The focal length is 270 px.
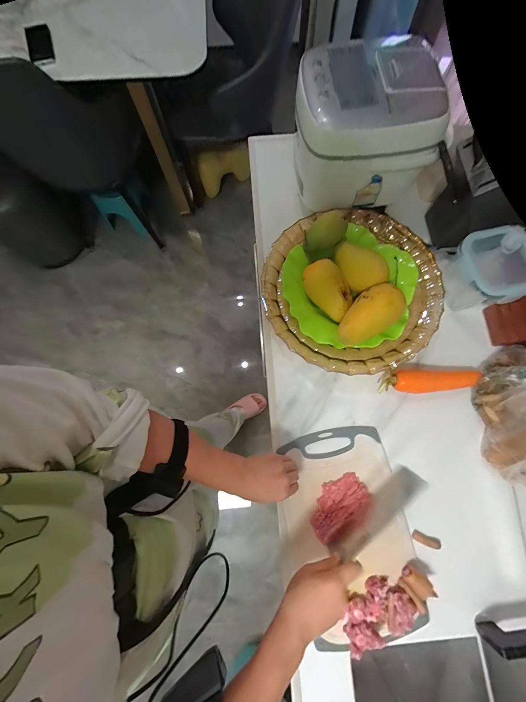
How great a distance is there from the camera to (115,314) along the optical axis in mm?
1669

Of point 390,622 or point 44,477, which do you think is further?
point 390,622

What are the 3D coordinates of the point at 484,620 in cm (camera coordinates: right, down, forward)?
(37.8, 45.9, 41.0)

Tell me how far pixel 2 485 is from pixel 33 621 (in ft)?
0.309

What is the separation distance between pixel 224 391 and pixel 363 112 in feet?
3.976

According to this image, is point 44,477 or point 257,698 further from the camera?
point 257,698

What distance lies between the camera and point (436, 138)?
479mm

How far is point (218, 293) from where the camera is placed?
1623 millimetres

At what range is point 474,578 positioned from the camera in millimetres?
444

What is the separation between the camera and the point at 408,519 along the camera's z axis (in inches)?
18.00

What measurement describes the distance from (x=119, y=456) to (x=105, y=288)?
153.8 centimetres

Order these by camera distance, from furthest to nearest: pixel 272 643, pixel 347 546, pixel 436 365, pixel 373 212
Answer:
pixel 373 212 > pixel 436 365 > pixel 347 546 > pixel 272 643

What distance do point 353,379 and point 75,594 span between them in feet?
1.611

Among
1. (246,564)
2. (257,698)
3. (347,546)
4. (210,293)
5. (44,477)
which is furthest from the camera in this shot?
(210,293)

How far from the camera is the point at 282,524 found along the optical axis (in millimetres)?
467

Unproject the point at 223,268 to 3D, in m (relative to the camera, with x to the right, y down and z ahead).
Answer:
(-0.230, -0.486, 1.646)

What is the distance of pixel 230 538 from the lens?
1195mm

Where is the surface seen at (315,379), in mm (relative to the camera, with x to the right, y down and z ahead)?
(110, 62, 540)

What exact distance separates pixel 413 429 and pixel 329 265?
350 mm

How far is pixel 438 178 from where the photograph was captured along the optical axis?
0.630 m

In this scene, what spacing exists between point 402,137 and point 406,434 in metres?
0.531

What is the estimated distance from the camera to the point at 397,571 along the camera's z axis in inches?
17.34

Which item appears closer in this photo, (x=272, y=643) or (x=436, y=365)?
(x=272, y=643)
